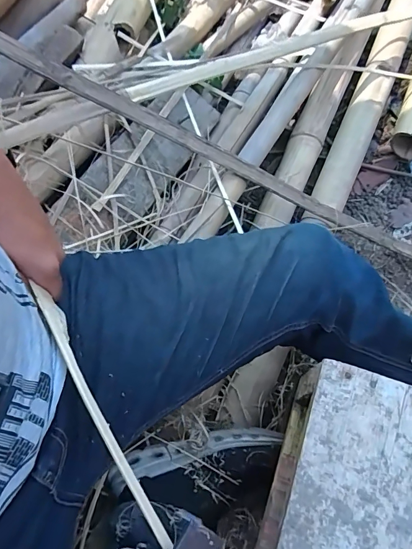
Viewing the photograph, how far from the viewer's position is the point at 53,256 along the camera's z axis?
1.203 ft

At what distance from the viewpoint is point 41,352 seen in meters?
0.328

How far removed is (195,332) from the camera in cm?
41.0

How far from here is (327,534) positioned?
30.6cm

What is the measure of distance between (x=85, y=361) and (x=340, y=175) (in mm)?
640

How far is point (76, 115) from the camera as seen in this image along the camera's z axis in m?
0.613

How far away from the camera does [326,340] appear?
47.9cm

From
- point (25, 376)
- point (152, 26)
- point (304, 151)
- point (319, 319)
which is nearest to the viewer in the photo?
point (25, 376)

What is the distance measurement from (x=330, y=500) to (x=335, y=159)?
2.261 feet

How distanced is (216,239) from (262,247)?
6.3 centimetres

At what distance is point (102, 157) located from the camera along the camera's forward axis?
0.652m

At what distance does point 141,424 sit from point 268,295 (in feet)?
0.644

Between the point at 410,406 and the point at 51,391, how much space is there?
32.8 cm

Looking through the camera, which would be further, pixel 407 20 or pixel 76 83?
pixel 407 20

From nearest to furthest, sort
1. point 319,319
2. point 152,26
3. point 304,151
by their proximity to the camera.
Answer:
point 319,319
point 304,151
point 152,26

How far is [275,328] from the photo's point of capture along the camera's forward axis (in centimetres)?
44.1

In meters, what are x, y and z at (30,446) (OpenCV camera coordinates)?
(-0.138, 0.135, 0.298)

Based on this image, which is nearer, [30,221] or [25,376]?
[25,376]

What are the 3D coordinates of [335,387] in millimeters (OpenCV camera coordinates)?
(125, 110, 359)

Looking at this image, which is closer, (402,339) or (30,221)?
(30,221)

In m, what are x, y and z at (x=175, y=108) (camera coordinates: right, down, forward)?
(-0.057, -0.311, 0.735)

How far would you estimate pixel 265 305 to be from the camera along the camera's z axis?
0.425 meters

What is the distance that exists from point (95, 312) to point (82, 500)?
0.184 metres
